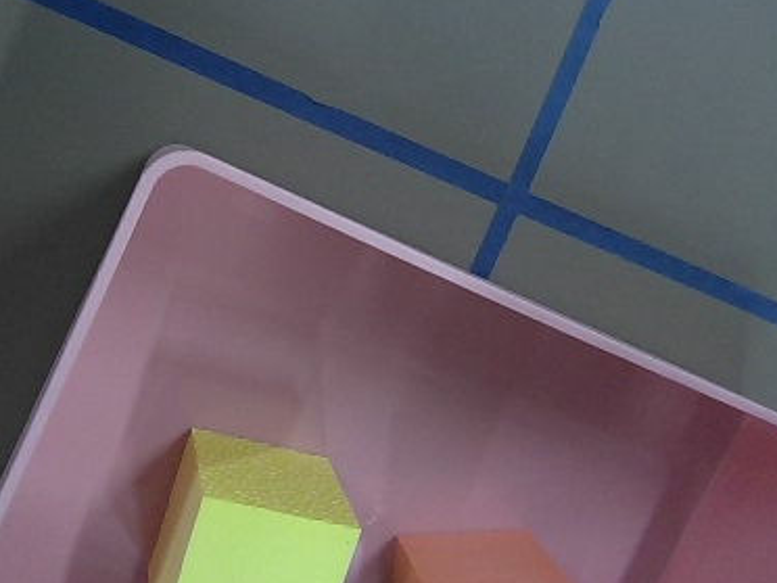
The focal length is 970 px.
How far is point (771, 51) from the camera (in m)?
0.429
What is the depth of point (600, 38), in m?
0.411
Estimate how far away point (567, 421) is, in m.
0.438
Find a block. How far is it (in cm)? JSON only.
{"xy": [260, 533], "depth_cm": 34.9}
